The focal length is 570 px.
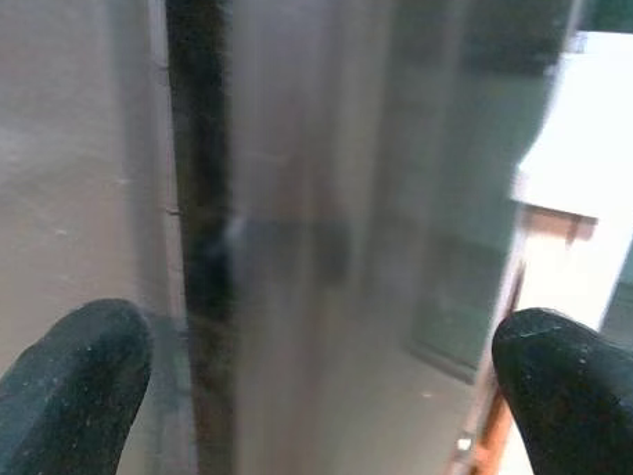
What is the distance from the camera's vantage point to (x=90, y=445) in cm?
6.9

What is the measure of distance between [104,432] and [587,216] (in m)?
0.541

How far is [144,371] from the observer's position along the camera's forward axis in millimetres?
91

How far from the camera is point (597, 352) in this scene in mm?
76

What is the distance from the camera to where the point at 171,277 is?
112 mm

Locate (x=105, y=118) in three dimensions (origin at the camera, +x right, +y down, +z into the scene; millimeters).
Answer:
(-37, -21, 98)

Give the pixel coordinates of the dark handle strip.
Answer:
(197,219)

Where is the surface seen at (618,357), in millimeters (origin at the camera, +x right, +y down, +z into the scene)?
(38, 15, 74)

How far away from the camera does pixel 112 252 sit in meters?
0.108

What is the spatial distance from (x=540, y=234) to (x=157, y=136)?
514mm

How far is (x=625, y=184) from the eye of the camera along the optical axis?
504 mm

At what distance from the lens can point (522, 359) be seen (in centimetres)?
9.1

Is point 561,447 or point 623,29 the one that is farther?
point 623,29

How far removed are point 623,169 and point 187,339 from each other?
20.21 inches

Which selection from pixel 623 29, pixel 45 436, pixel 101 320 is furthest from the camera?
pixel 623 29

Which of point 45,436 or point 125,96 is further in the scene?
point 125,96

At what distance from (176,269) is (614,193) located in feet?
1.603

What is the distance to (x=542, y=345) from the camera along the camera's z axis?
0.284ft
